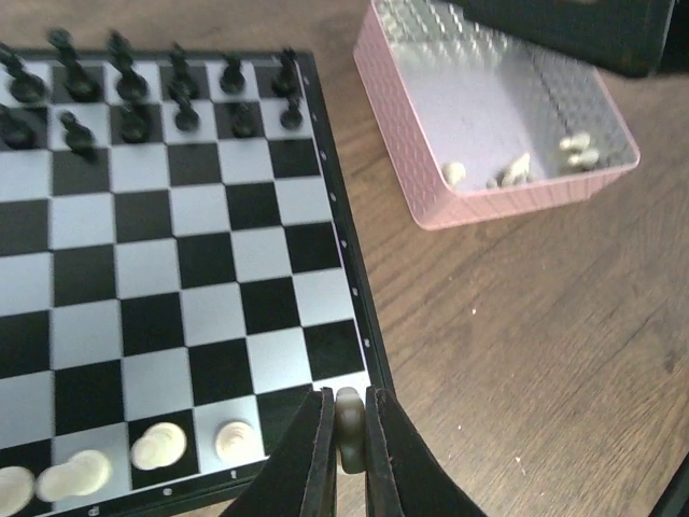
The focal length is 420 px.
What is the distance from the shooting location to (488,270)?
304 millimetres

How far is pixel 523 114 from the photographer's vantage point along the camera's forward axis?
0.363 m

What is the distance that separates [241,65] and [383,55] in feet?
0.325

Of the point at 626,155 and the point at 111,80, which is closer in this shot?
the point at 111,80

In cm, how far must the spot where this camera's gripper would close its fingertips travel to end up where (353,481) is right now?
16.4

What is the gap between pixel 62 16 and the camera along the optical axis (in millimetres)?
295

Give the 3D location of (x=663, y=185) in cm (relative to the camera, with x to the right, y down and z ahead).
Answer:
(28.4, -6.9, 37.7)

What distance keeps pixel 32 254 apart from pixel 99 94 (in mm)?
110

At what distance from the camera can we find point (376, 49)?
305 mm

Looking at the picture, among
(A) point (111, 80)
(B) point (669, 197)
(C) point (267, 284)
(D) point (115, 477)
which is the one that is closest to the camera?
(D) point (115, 477)

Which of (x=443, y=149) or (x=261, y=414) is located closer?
(x=261, y=414)

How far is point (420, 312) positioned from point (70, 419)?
0.203m

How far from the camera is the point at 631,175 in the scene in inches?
14.63

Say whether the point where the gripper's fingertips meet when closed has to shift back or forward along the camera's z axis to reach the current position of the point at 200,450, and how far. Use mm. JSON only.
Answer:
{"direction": "forward", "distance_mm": 114}

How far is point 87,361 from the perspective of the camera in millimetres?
211

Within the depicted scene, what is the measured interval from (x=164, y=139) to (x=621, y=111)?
0.405 meters

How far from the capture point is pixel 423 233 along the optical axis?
0.992ft

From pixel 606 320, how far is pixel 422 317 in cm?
14.8

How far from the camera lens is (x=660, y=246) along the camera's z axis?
0.351 metres

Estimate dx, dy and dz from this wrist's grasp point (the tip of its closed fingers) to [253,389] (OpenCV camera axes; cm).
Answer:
(-5.2, 3.3, 13.0)

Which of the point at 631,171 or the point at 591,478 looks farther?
the point at 631,171

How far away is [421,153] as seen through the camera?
275mm

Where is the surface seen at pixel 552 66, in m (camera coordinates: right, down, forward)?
(0.179, -0.172, 0.367)

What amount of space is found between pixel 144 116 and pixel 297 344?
17.2 cm

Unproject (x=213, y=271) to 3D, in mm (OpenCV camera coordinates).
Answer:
(-77, 6, 242)

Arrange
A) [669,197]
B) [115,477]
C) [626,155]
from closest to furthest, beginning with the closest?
1. [115,477]
2. [626,155]
3. [669,197]

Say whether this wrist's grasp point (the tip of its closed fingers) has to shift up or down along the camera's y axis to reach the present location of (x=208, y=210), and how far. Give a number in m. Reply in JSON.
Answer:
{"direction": "up", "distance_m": 0.066}
